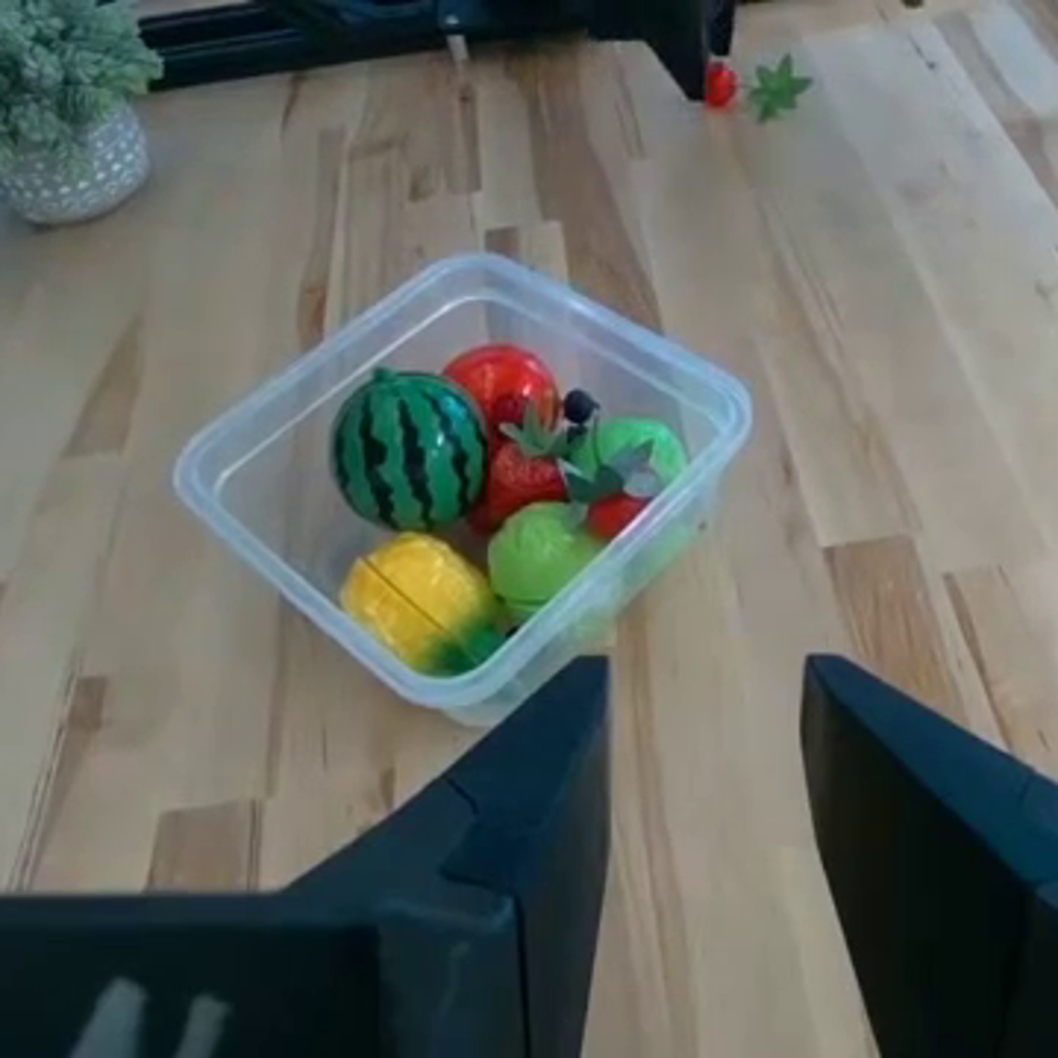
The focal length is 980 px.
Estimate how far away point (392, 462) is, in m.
0.368
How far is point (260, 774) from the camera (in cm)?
36.3
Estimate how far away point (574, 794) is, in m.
0.078
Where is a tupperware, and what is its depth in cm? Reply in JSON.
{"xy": [465, 486], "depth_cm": 37.8}
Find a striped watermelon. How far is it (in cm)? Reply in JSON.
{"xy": [404, 451], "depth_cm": 36.8}
